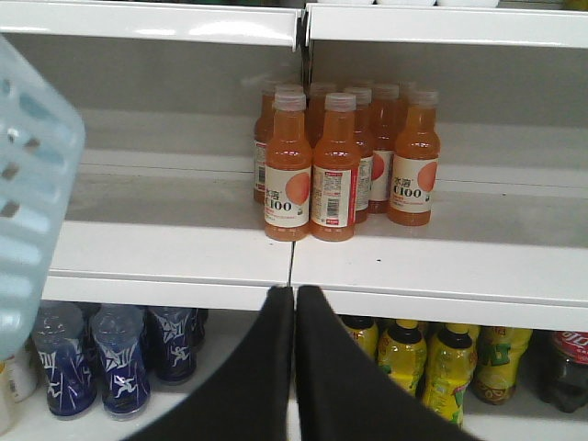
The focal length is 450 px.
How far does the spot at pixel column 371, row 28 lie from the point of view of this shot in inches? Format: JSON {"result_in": 16.3}
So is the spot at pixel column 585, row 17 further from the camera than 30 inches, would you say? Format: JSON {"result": false}
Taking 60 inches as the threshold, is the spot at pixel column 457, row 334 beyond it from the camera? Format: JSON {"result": false}
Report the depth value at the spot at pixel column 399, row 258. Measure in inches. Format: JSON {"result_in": 23.6}
